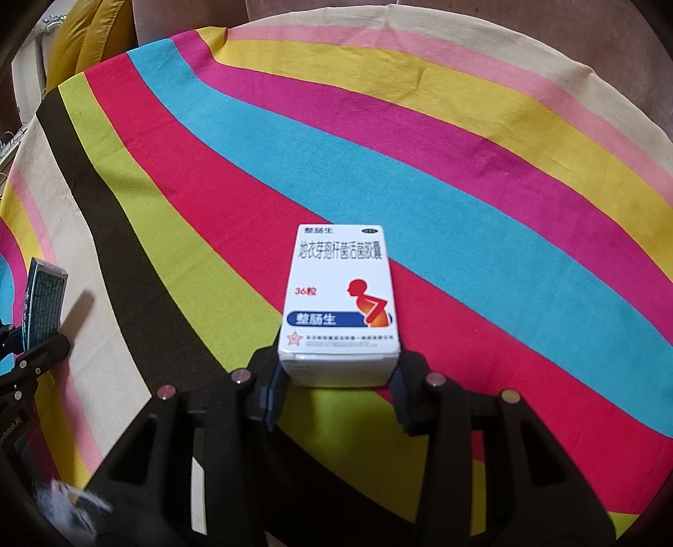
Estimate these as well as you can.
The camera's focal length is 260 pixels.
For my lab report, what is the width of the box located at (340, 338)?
Approximately 4.3 cm.

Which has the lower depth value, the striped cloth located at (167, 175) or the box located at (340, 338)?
The box.

